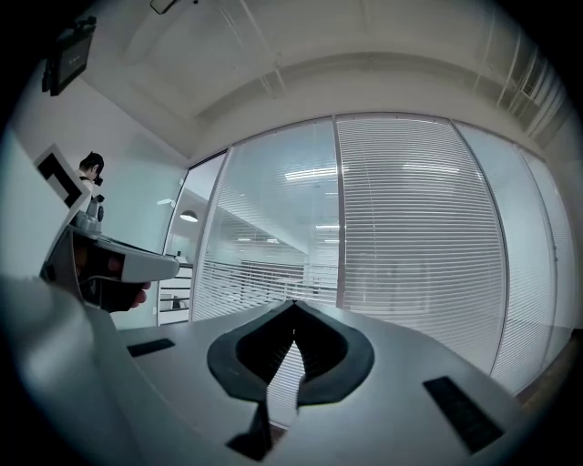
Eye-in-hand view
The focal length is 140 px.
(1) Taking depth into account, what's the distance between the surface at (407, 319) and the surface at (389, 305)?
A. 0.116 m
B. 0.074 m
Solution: A
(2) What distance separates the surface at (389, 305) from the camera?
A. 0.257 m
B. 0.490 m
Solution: B
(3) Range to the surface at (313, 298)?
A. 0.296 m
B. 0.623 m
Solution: B
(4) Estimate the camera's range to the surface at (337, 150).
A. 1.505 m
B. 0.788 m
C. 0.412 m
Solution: B
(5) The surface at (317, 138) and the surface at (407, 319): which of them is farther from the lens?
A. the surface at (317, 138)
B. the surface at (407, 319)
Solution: A
